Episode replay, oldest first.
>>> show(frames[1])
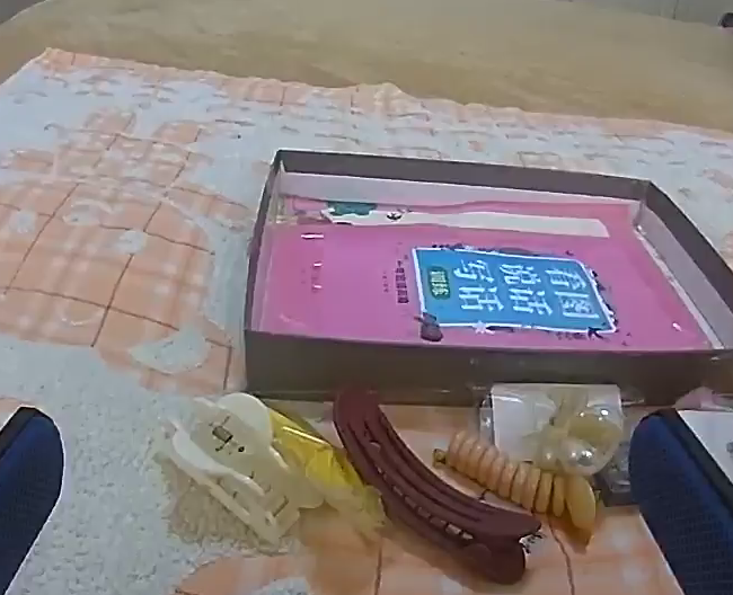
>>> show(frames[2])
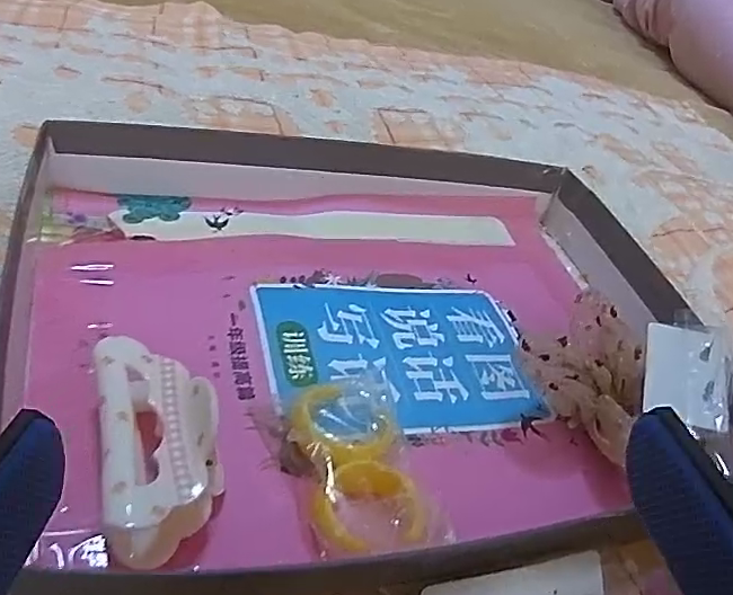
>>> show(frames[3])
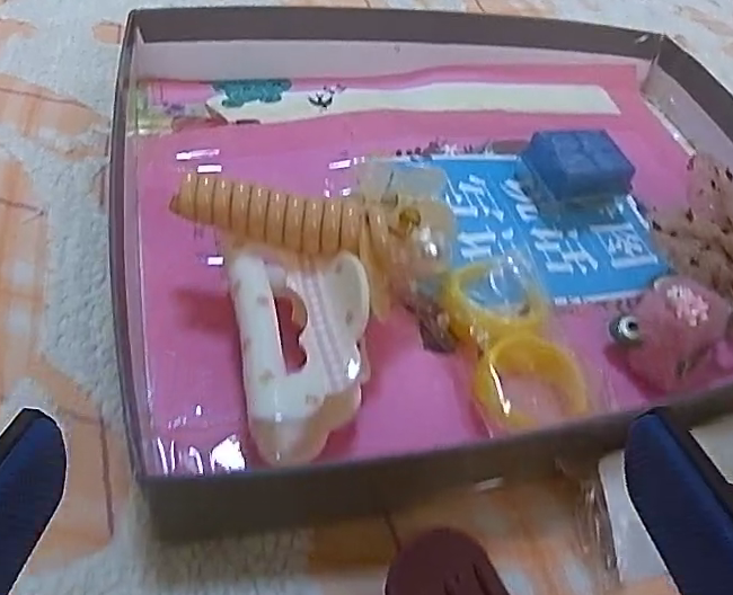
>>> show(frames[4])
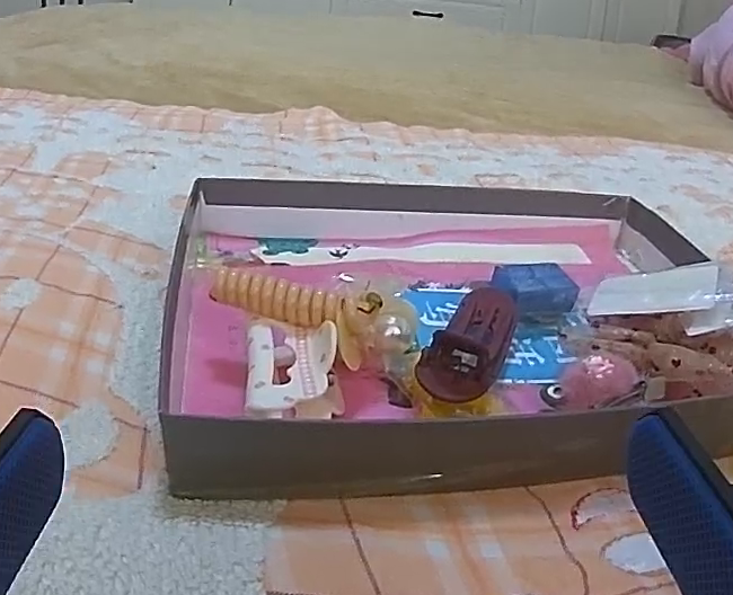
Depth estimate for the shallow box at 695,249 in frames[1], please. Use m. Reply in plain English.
0.46 meters from the camera.
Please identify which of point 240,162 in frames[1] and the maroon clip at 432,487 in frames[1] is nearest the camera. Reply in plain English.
It looks like the maroon clip at 432,487 in frames[1] is nearer.
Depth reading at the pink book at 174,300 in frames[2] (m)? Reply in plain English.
About 0.28 meters from the camera.
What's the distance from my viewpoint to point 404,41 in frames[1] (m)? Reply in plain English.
1.06 meters or so.
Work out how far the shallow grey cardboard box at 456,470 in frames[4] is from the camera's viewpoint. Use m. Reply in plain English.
Estimated at 0.25 meters.
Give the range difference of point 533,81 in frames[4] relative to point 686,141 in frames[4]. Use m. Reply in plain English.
Depth difference is 0.23 meters.
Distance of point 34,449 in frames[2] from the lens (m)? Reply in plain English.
Around 0.10 meters.
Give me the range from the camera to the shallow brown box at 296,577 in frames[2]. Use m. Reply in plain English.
The camera is 0.17 meters from the shallow brown box at 296,577 in frames[2].
